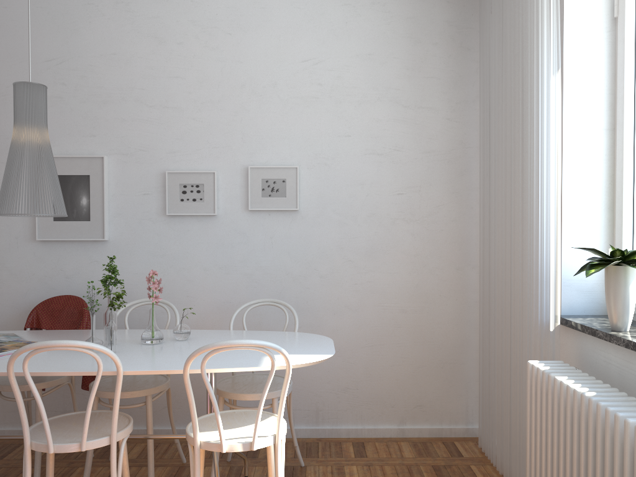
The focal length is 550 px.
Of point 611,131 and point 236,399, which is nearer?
point 611,131

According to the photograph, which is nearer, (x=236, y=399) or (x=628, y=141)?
(x=628, y=141)

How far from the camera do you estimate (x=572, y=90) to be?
93.4 inches

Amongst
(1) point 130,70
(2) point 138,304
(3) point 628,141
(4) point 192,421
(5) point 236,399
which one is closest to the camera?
(4) point 192,421

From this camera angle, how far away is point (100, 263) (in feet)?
11.4

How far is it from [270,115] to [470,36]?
4.42 feet

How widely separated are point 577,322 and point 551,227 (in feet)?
1.30

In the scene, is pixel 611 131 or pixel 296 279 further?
pixel 296 279

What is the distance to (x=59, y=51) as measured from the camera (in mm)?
3434

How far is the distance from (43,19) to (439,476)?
11.7 feet

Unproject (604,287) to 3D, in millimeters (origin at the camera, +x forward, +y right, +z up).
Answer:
(2394, 1243, -170)

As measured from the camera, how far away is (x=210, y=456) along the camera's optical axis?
126 inches

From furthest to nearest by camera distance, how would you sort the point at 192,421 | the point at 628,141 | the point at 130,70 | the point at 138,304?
the point at 130,70 > the point at 138,304 > the point at 628,141 > the point at 192,421

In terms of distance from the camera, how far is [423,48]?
345 centimetres

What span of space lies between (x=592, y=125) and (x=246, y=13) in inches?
85.0

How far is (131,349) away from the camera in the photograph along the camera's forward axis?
8.11 feet

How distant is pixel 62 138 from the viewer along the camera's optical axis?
3.45 m

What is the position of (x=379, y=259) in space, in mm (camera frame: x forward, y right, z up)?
(3483, 391, -71)

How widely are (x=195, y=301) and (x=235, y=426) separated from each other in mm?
1383

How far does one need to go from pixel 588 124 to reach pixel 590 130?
0.03 m

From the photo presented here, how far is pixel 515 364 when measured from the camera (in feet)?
8.95

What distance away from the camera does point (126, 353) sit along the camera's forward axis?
2.39m

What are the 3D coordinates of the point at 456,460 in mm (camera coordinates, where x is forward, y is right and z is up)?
(3135, 787, -1209)
